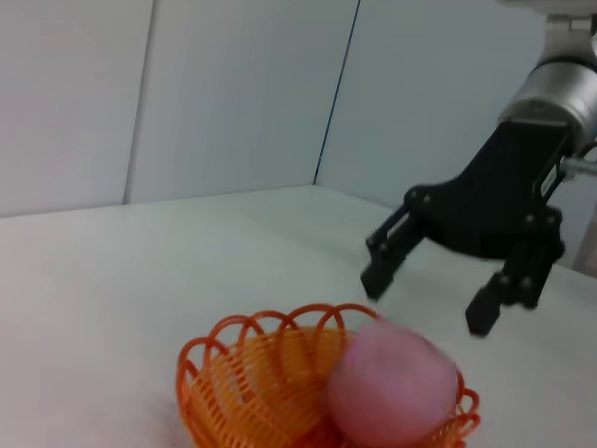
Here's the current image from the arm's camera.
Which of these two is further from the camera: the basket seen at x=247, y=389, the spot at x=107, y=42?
The more distant is the spot at x=107, y=42.
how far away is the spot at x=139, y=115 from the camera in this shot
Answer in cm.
Maybe 55.8 cm.
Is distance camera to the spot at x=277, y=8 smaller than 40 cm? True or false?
false
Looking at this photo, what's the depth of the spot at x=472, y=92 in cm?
It's 76.2 cm away.
